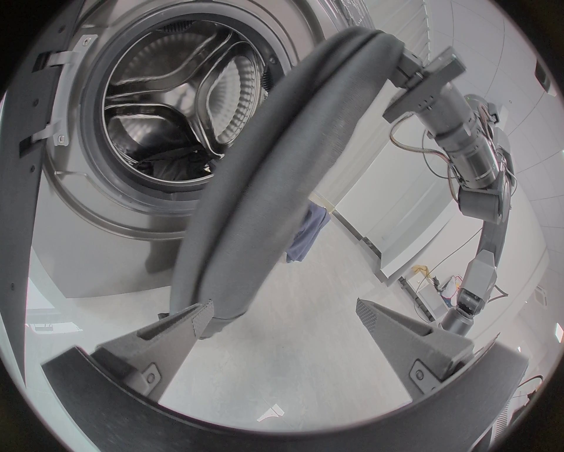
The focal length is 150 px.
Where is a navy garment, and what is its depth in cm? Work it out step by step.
Location: (318, 217)
Edge pixels: (296, 260), (321, 207)
Apparent size = √((321 - 296)² + (260 - 207)²) = 59 px
True size ≈ 28.3 cm
Depth = focal length · true size / apparent size = 150 · 28.3 / 59 = 71.9 cm
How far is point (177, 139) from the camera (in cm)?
37.2
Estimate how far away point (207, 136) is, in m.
0.42
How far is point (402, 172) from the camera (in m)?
1.81
